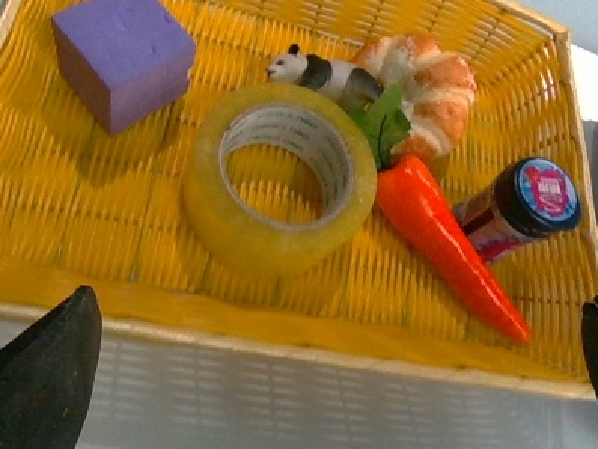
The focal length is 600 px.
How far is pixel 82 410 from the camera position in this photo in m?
0.094

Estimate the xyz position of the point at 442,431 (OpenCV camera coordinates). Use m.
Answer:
(0.086, 0.125, 0.374)

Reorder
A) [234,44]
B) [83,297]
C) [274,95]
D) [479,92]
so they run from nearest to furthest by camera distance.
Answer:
1. [83,297]
2. [274,95]
3. [234,44]
4. [479,92]

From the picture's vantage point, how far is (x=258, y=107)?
34.7cm

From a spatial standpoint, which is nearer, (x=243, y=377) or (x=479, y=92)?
(x=243, y=377)

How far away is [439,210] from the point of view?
37.9 centimetres

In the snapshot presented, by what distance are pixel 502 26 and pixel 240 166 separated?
232 millimetres

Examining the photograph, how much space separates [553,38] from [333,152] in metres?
0.218

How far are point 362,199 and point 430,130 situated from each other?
0.087 m

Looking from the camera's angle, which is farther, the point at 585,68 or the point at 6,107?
the point at 585,68

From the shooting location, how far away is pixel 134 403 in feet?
1.065

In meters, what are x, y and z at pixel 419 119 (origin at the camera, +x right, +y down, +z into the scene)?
(0.080, -0.070, 0.400)

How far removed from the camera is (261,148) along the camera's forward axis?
1.293 ft

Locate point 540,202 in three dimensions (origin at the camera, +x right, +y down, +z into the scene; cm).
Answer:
(13.8, -1.3, 34.8)

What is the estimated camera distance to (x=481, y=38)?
1.499 ft

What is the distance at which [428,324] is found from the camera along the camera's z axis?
38.8 centimetres

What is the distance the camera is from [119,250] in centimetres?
34.4

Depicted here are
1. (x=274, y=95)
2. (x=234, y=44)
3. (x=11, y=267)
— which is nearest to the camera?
(x=11, y=267)

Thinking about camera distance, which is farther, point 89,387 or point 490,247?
point 490,247

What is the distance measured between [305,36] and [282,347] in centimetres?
24.6

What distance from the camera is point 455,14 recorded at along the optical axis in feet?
1.452

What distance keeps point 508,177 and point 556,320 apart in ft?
0.333

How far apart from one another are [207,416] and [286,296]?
82 mm
